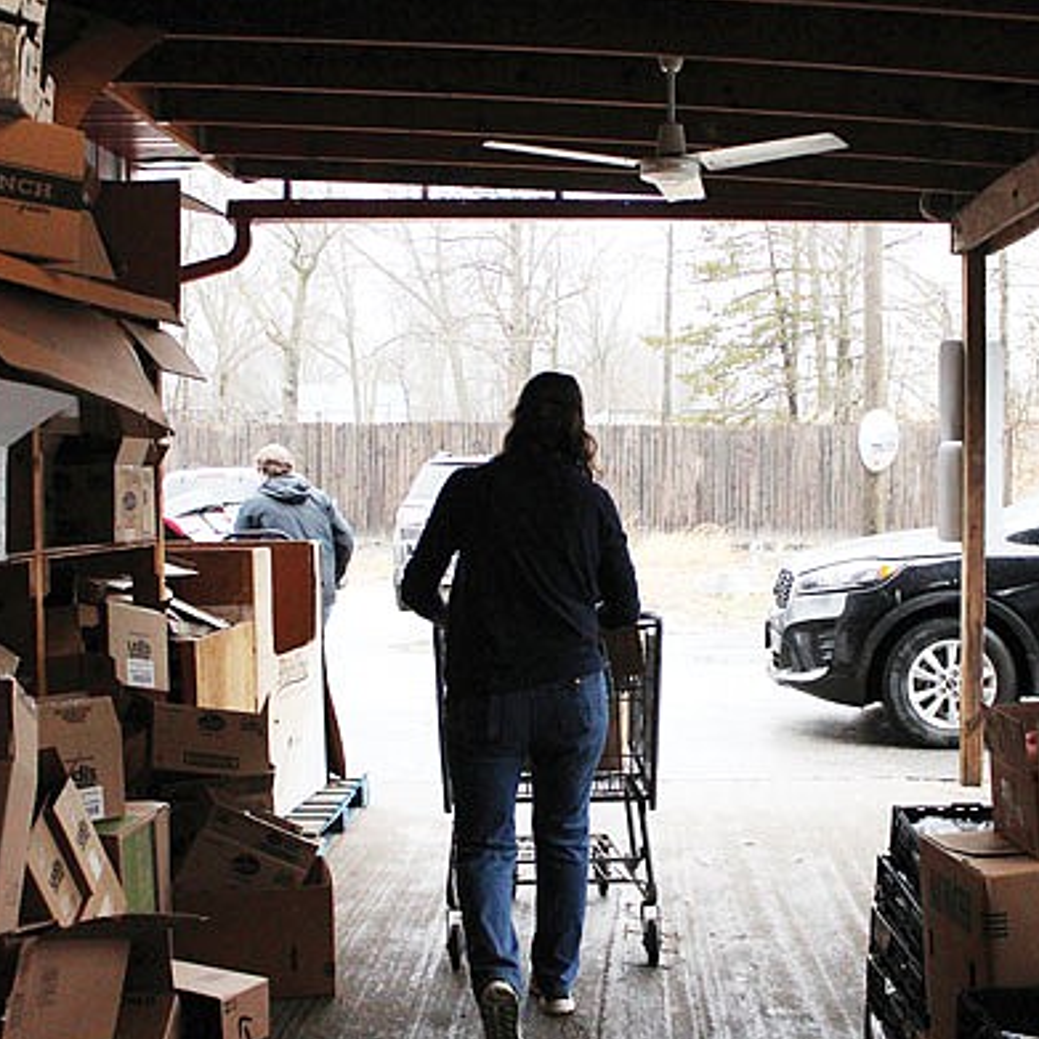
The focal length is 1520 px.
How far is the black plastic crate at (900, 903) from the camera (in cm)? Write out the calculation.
Edges: (884, 854), (909, 938)
Actual size ≈ 18.1 cm
Apparent size = √((909 − 884)² + (938 − 854)²) = 88 px
Depth = focal length × actual size / apparent size = 1520 × 18.1 / 88 = 312.6 cm
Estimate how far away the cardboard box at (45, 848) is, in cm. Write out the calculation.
Edges: (60, 764), (51, 924)
Actual size ≈ 31.2 cm
Apparent size = √((60 − 51)² + (924 − 764)²) = 160 px
Depth = focal length × actual size / apparent size = 1520 × 31.2 / 160 = 296.4 cm
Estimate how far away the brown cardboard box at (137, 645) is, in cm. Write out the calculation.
Edges: (136, 604), (137, 689)
Actual size ≈ 25.5 cm
Apparent size = √((137 − 136)² + (689 − 604)²) = 85 px
Depth = focal length × actual size / apparent size = 1520 × 25.5 / 85 = 456.0 cm
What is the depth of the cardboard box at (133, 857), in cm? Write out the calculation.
Edges: (133, 801), (135, 914)
Actual size ≈ 28.9 cm
Apparent size = √((135 − 133)² + (914 − 801)²) = 113 px
Depth = focal length × actual size / apparent size = 1520 × 28.9 / 113 = 388.7 cm
